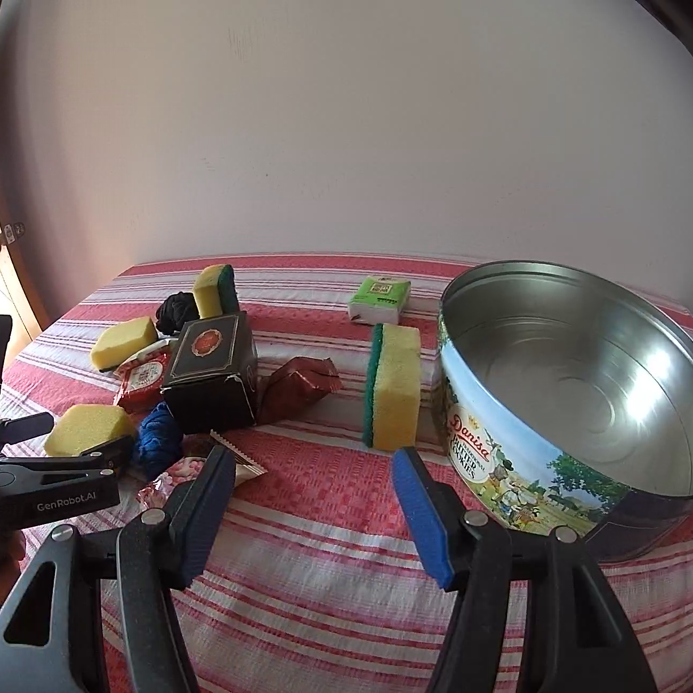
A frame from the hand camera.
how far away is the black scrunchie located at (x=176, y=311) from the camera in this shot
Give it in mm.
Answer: About 310 mm.
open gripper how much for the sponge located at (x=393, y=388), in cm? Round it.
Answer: About 3 cm.
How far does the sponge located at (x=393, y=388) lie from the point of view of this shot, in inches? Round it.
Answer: About 6 in.
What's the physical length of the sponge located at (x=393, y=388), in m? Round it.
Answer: About 0.07 m.
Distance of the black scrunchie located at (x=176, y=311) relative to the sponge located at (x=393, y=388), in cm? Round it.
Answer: About 24 cm.
